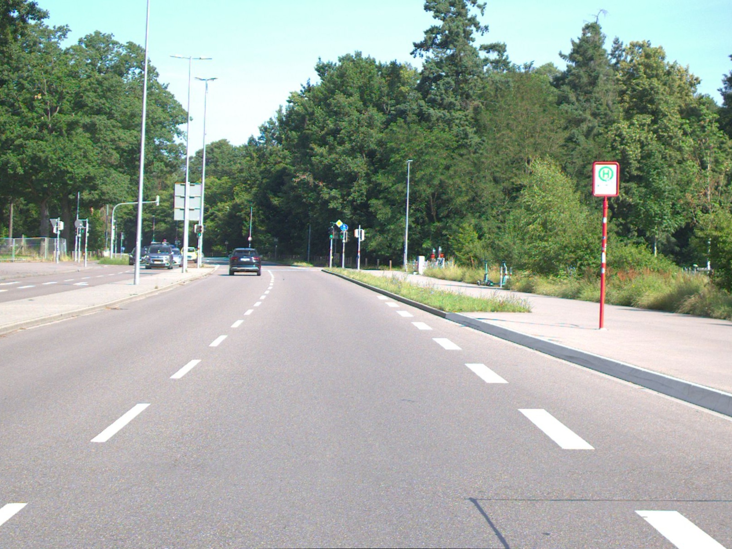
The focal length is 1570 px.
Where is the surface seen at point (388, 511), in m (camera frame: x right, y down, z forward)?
(0.13, 1.39, 9.25)

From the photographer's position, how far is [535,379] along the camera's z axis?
1906 centimetres

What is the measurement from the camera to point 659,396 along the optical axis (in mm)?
17051

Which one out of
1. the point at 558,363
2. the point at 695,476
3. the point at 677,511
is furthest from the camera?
the point at 558,363

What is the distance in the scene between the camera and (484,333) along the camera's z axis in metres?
28.8

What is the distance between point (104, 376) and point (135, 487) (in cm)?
846

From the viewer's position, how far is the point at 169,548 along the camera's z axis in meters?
8.12

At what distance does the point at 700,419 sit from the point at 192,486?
20.7 ft

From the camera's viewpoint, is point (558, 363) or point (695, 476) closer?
point (695, 476)

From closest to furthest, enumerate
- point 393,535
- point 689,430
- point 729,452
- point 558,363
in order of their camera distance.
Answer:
point 393,535 → point 729,452 → point 689,430 → point 558,363

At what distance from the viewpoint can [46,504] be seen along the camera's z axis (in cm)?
943

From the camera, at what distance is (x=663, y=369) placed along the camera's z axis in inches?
740

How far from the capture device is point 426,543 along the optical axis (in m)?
8.29

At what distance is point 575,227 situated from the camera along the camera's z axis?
2574 inches

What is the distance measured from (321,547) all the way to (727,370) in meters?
12.0

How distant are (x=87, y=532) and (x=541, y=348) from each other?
55.3ft

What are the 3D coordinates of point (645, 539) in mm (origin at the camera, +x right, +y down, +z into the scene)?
(1522, 1428, 8519)

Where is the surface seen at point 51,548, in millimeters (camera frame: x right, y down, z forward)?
(-1618, 1398, 8061)

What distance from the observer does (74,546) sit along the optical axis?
802 cm

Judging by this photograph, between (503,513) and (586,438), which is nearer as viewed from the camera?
(503,513)

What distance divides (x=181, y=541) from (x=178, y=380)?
9769 mm

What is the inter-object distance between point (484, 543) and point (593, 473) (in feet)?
10.1

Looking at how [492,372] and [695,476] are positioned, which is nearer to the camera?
[695,476]
